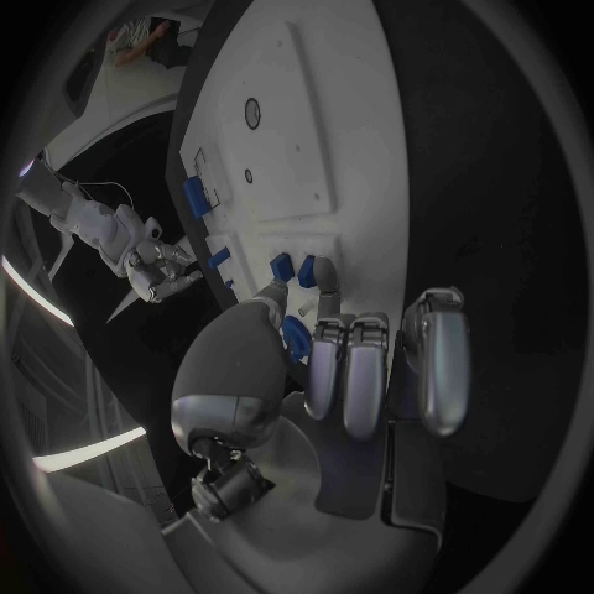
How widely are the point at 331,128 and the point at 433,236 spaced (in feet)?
0.269

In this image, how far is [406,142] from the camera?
0.063 meters

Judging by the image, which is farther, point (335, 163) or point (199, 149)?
point (199, 149)

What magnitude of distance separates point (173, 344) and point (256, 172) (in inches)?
58.75

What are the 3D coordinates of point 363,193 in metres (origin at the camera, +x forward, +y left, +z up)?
(0.093, -0.040, 0.052)

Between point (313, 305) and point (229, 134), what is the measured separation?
0.172 metres

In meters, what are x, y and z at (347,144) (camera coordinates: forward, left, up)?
(0.082, -0.029, 0.074)

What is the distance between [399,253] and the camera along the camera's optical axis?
9.4 cm

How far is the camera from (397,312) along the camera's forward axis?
4.54 inches

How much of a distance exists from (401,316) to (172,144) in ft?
1.758

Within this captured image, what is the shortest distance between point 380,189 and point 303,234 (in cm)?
7.1

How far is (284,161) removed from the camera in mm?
109

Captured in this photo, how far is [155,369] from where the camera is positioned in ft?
3.417

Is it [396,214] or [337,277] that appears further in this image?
[337,277]

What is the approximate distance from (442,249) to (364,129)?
2.84 inches

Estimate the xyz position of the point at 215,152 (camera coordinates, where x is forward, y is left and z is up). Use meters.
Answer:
(0.164, 0.104, 0.145)

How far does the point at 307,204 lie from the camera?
0.116m

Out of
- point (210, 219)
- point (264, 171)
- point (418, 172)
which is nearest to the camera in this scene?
point (418, 172)

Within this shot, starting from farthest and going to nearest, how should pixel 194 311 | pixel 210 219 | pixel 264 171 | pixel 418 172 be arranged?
1. pixel 194 311
2. pixel 210 219
3. pixel 264 171
4. pixel 418 172

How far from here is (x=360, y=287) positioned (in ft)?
0.429

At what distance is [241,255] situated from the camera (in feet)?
0.818

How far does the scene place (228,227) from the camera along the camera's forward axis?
0.805 feet

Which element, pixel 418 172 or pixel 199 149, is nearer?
pixel 418 172
